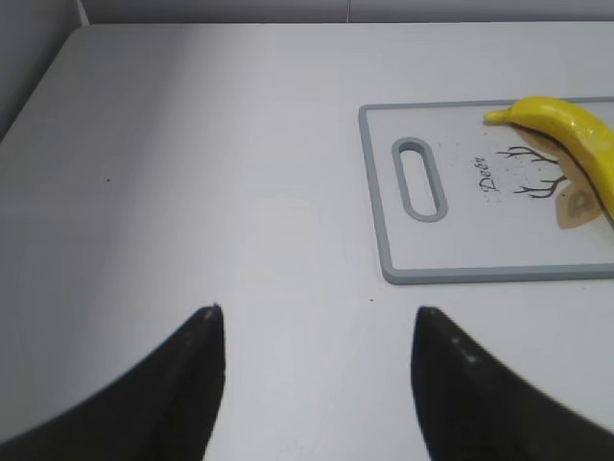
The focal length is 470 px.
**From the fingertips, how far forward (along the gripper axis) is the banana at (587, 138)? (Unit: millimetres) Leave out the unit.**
342

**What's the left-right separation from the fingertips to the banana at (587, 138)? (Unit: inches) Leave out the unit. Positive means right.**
10.1

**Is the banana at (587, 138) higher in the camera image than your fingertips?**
yes

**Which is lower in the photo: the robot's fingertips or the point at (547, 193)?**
the robot's fingertips

